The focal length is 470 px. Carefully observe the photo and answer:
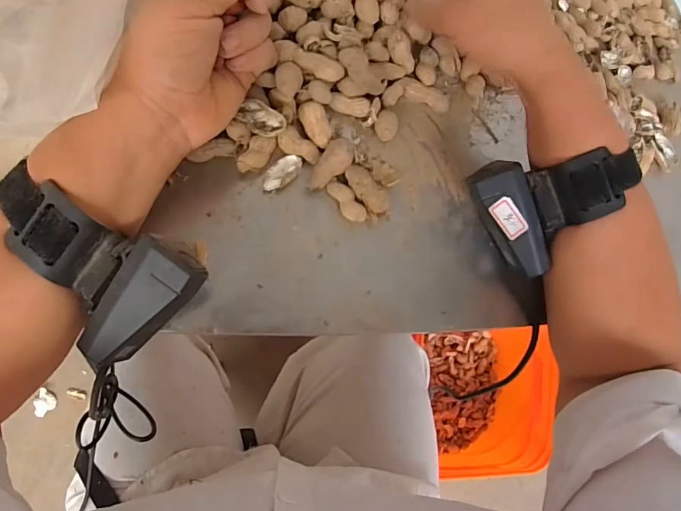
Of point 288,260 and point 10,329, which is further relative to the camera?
point 288,260

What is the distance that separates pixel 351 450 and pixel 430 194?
0.32 meters

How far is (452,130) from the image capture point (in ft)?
1.02

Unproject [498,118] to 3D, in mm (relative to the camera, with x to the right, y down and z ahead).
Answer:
(120, -100, 326)

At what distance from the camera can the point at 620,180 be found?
0.740 ft

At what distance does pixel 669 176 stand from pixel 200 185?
40.6 cm

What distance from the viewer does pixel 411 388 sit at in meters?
0.55

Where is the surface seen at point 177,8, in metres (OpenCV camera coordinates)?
(-0.069, -0.111, 0.179)

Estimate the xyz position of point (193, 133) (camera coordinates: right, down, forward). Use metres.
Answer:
(-0.071, -0.060, 0.215)

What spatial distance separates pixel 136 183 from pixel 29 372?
11.0 cm

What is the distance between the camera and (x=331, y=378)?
56.1 centimetres

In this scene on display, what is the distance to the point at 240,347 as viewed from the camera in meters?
1.00

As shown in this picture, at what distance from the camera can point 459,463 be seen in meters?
0.96

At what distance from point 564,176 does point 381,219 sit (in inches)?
4.40

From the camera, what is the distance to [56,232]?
0.566 feet

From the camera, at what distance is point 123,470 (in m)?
0.41

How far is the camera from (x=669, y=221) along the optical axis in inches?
13.51

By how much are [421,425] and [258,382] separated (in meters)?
0.50

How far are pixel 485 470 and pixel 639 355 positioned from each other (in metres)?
0.85

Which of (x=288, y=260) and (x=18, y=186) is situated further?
(x=288, y=260)
